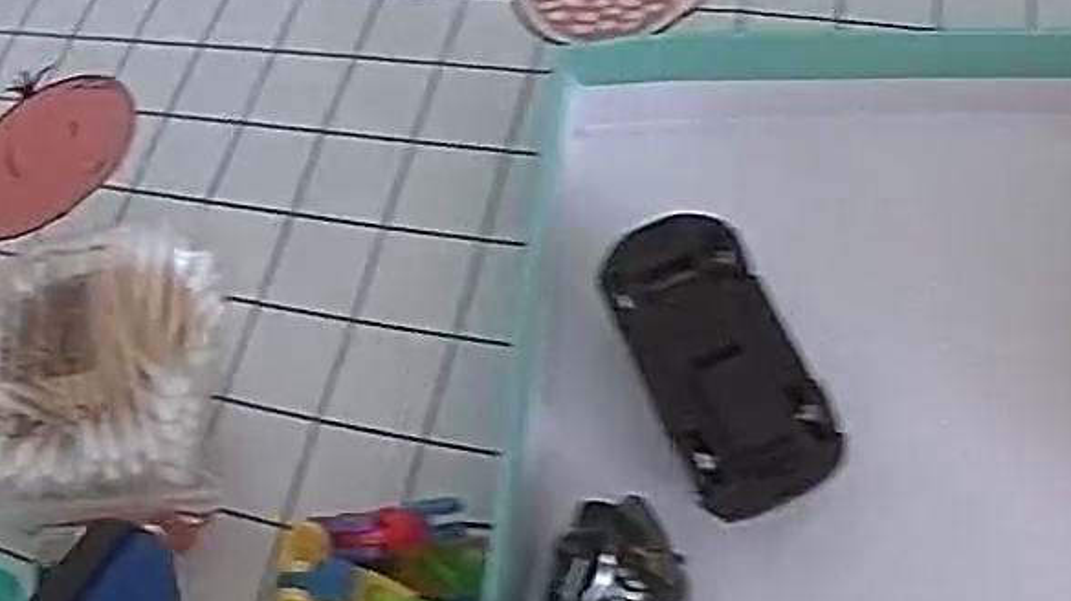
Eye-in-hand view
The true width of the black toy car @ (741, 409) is three centimetres.
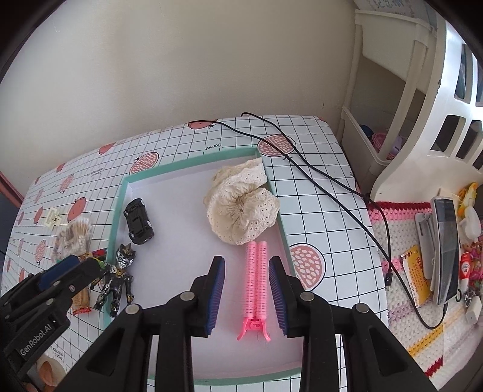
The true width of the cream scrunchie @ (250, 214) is eight centimetres.
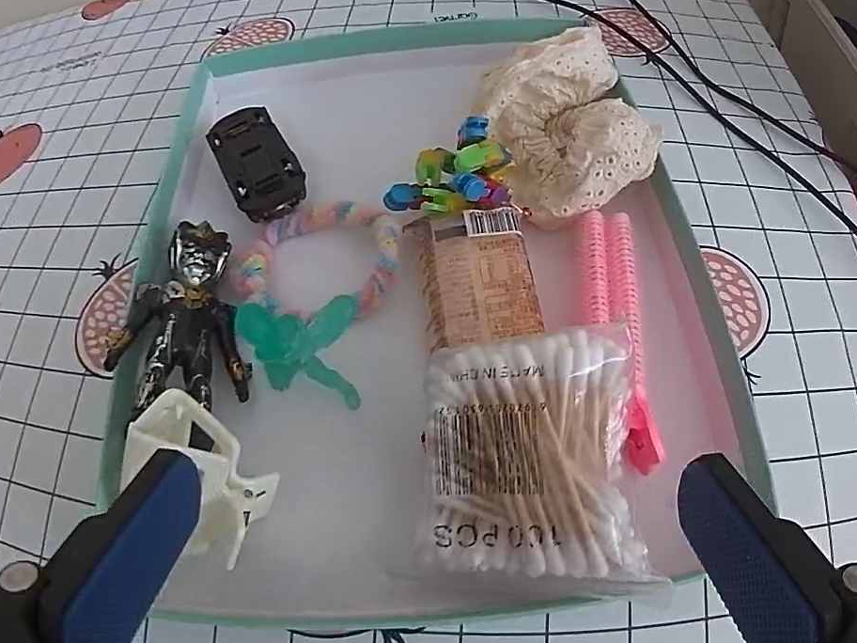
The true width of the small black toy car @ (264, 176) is three centimetres.
